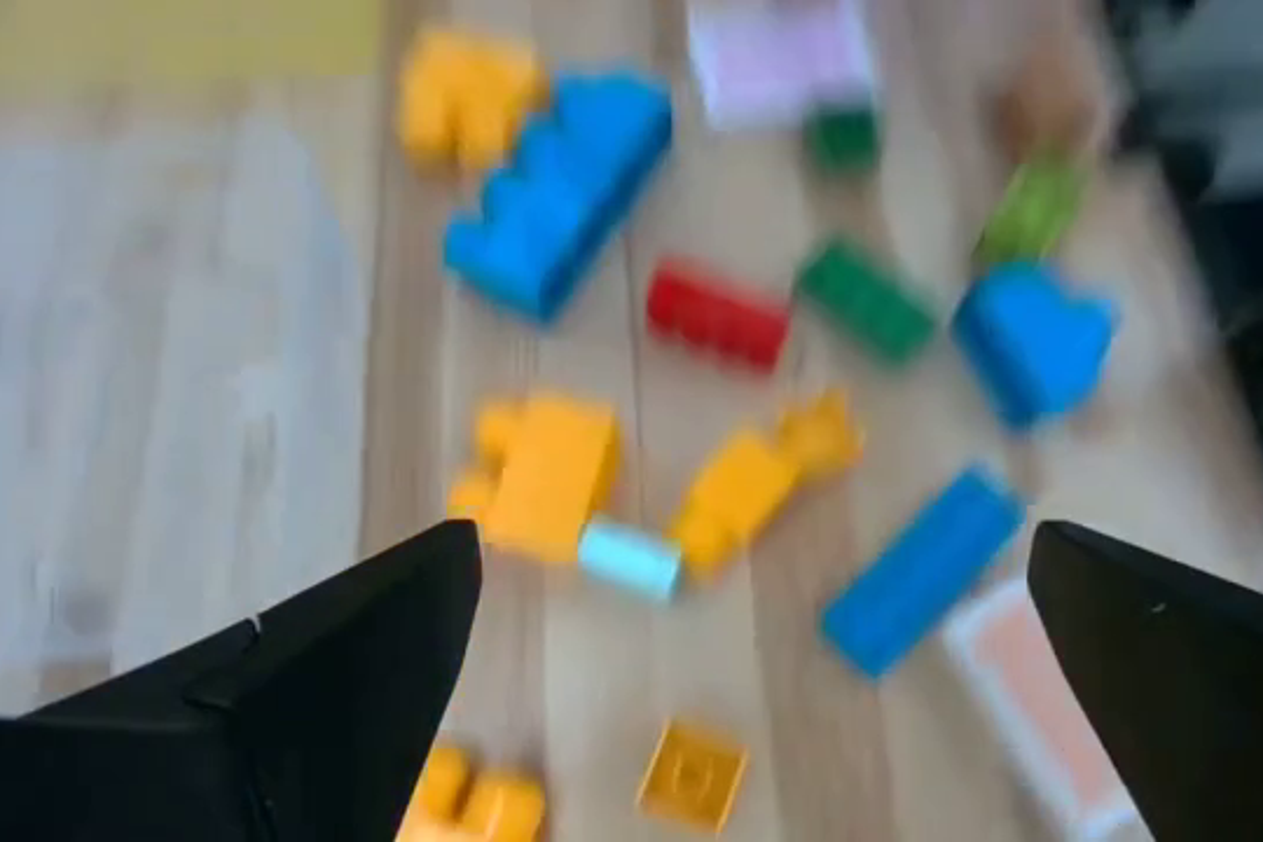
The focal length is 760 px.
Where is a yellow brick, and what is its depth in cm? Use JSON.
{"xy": [698, 768], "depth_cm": 27.5}
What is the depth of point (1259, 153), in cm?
39.9
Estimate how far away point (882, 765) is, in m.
0.294
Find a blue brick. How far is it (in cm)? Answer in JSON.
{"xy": [932, 562], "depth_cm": 31.1}
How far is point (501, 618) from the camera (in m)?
0.311
